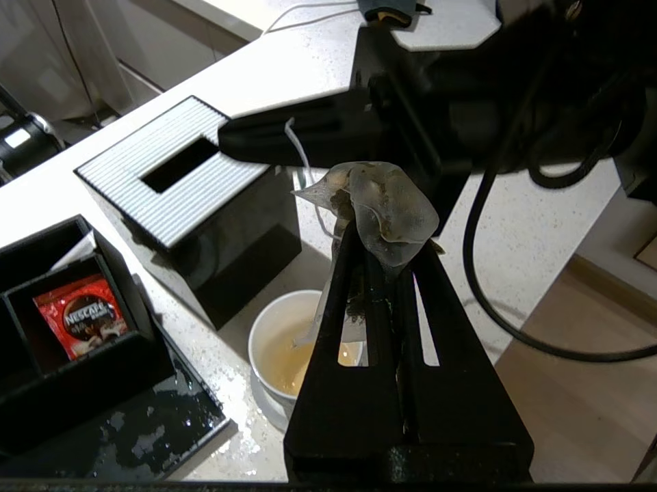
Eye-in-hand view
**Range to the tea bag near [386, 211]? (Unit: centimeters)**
About 11.0cm

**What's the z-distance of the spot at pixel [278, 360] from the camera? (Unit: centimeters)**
About 36.7cm

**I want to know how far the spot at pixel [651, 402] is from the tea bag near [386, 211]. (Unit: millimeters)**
About 1302mm

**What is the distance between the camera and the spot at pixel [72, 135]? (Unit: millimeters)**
About 1536mm

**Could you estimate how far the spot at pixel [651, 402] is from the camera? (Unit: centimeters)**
About 106.2cm

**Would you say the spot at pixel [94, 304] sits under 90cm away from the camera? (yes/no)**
Yes

